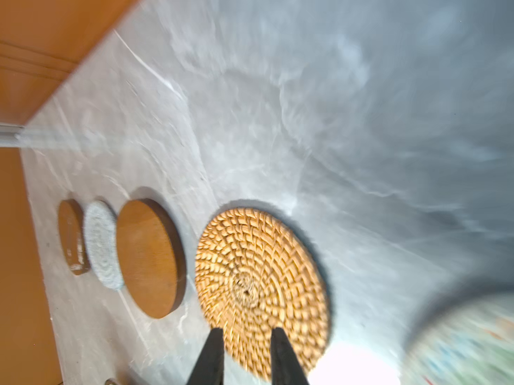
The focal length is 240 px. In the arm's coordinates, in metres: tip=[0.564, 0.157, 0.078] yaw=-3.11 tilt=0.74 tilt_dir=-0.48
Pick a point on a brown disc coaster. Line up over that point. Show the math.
Brown disc coaster: at (259, 286)
Going straight down, the gripper lands at: (300, 293)
Error right in the picture: about -0.029 m
Error up in the picture: about -0.005 m, after correcting for the viewing angle (in raw pixels, the point is above the landing spot)
Picture right, in the arm's axes = (cos(yaw), sin(yaw)) = (cos(-3.11), sin(-3.11)) = (-1.000, -0.032)
Picture up, in the arm's axes = (-sin(yaw), cos(yaw)) = (0.032, -1.000)
Move = error right * picture right + error up * picture up = -0.029 * (-1.000, -0.032) + (-0.005) * (0.032, -1.000) = (0.029, 0.006) m
New position = tip + move = (0.564, 0.157) + (0.029, 0.006) = (0.593, 0.163) m
Distance to move = sqrt(0.029^2 + 0.006^2) = 0.030 m
Lined up before moving (within 0.02 m)? 0.030 >= 0.02, so no
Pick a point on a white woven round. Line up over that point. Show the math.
White woven round: at (100, 217)
Going straight down, the gripper lands at: (300, 293)
Error right in the picture: about -0.266 m
Error up in the picture: about 0.009 m
Picture right, in the arm's axes = (cos(yaw), sin(yaw)) = (cos(-3.11), sin(-3.11)) = (-1.000, -0.032)
Picture up, in the arm's axes = (-sin(yaw), cos(yaw)) = (0.032, -1.000)
Move = error right * picture right + error up * picture up = -0.266 * (-1.000, -0.032) + 0.009 * (0.032, -1.000) = (0.266, 0.000) m
New position = tip + move = (0.564, 0.157) + (0.266, 0.000) = (0.830, 0.157) m
Distance to move = sqrt(0.266^2 + 0.000^2) = 0.266 m
Lined up before moving (within 0.02 m)? 0.266 >= 0.02, so no
